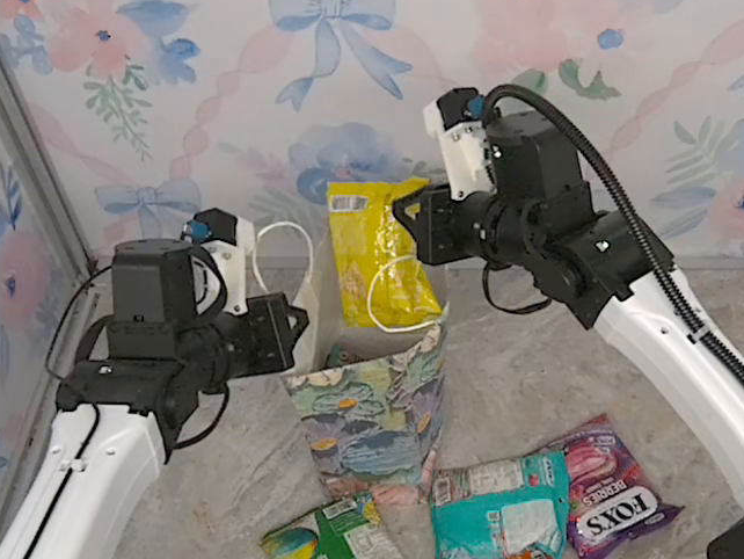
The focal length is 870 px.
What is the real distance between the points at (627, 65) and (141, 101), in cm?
59.5
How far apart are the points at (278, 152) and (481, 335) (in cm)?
35.9
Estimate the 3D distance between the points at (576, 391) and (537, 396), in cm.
5.2
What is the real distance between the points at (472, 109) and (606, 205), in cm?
50.0
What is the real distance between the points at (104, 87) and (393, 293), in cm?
49.2
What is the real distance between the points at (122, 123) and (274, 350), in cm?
52.8
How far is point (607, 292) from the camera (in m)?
0.621
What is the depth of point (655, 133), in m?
1.110
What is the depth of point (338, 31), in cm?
100.5
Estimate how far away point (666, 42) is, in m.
1.017
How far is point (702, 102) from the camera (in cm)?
107.8
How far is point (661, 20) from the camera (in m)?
0.998
